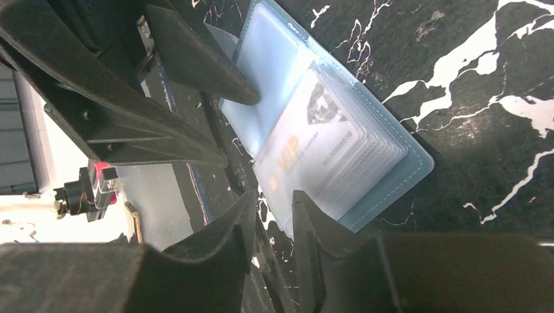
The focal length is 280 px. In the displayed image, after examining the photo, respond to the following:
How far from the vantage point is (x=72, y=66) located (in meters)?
0.123

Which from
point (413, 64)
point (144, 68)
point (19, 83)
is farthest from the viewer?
point (19, 83)

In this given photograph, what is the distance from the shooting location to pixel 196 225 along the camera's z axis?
0.350m

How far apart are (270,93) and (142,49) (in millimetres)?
96

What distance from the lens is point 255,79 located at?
20.4cm

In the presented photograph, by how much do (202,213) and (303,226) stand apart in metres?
0.251

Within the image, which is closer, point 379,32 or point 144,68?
point 379,32

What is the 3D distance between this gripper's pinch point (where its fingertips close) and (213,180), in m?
0.166

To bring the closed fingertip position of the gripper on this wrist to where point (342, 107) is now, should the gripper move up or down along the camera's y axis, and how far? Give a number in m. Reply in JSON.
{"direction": "up", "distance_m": 0.043}

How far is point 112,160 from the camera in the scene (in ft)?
0.578

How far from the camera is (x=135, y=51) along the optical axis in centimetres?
18.8

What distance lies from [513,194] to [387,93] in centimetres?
6.7

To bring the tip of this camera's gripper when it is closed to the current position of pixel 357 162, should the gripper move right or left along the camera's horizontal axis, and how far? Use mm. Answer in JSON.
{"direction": "right", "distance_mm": 47}

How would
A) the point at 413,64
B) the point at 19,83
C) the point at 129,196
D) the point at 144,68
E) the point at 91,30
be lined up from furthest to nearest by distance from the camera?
the point at 19,83 → the point at 129,196 → the point at 144,68 → the point at 91,30 → the point at 413,64

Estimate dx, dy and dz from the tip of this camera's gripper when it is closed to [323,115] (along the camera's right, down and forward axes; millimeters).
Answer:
(32, -41, 2)

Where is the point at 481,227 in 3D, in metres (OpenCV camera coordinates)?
(0.086, 0.029, 0.118)

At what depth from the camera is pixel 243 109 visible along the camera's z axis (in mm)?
221

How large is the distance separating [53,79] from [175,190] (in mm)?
272

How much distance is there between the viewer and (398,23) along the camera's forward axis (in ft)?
0.427

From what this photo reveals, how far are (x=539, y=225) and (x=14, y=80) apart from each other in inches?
107.78

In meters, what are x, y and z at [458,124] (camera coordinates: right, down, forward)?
(0.076, -0.015, 0.118)

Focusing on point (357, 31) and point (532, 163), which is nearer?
point (532, 163)

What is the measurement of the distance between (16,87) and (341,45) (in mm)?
2612

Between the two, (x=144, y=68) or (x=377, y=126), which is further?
(x=144, y=68)

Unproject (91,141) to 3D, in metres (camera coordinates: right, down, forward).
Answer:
(-0.106, -0.010, 0.160)

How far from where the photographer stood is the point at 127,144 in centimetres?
17.9

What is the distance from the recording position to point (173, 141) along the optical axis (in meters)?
0.165
